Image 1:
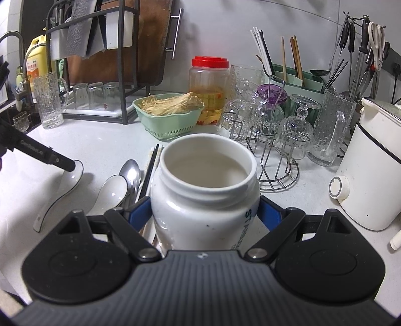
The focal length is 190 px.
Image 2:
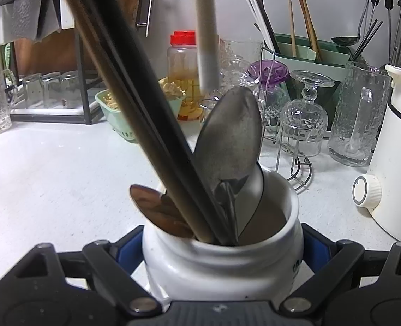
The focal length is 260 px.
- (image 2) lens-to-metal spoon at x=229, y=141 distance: 10.3 cm
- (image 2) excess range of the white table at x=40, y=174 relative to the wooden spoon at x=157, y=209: 25.0 cm
